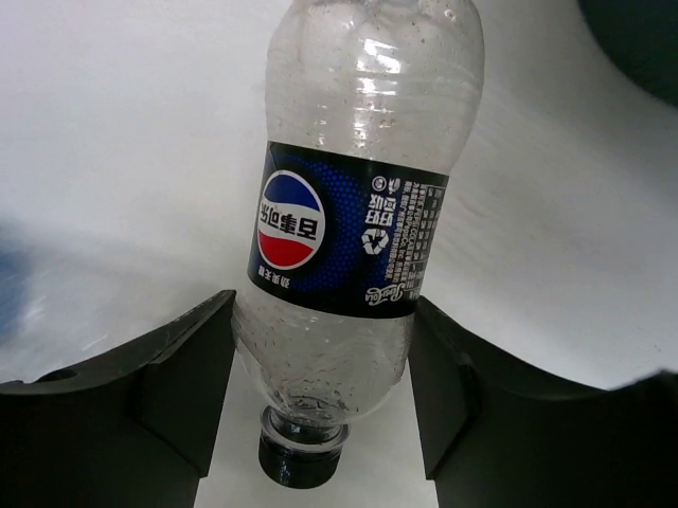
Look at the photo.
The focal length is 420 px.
I need to know: is the point at x=119, y=416 over 4 cm from the camera?
Answer:
Yes
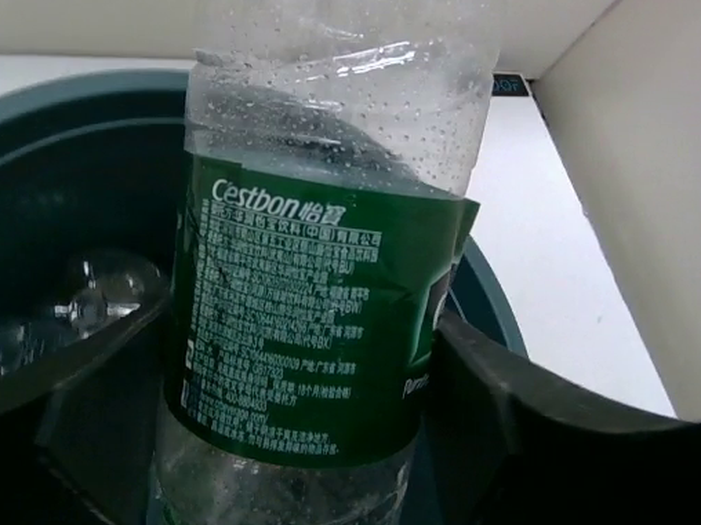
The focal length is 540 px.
I need to know: is the point at x=340, y=239 over 5.2 cm from the camera?
Answer:
Yes
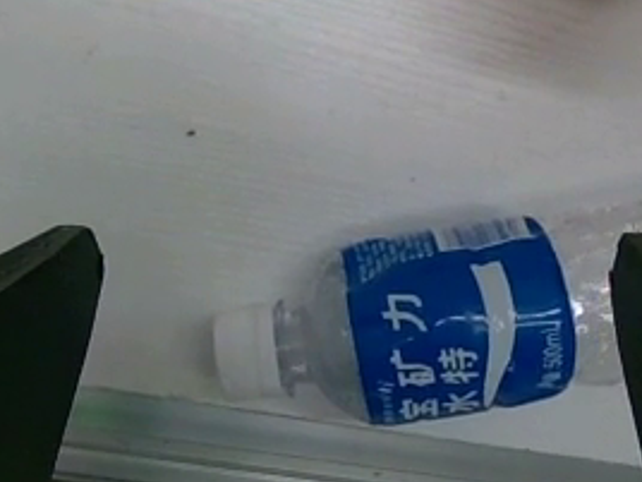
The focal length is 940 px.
I need to know: is the point at x=348, y=372 over 20 cm from the camera?
Answer:
Yes
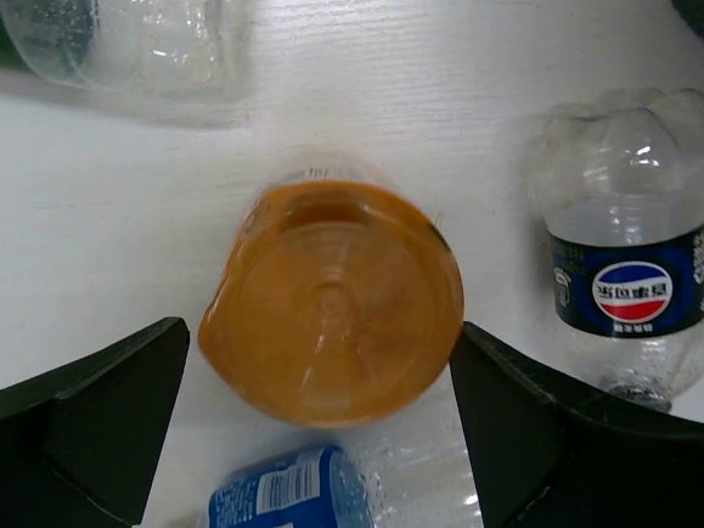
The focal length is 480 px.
I need to know: is the point at x=208, y=254 over 30 cm from the camera?
Answer:
No
